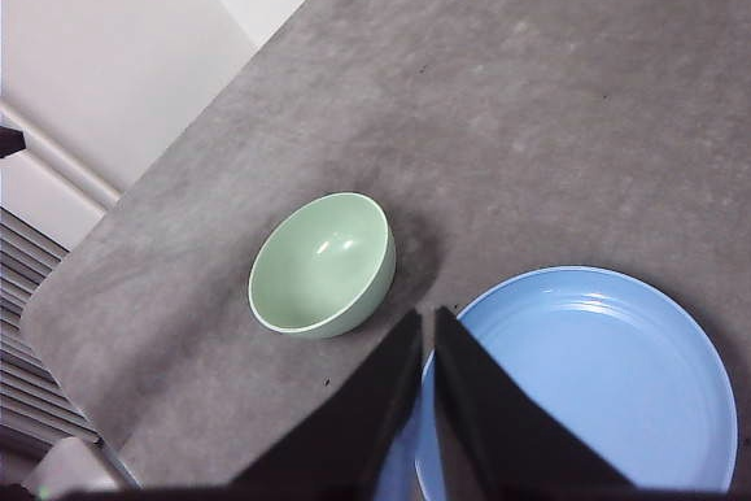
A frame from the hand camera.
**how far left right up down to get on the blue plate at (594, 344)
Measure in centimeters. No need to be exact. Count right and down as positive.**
12, 17

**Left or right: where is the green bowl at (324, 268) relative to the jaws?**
left

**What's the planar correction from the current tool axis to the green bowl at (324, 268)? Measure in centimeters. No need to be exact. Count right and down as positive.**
-10, 20

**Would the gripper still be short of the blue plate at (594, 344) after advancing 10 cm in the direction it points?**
Yes.

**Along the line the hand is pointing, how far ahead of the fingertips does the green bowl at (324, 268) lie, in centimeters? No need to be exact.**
39

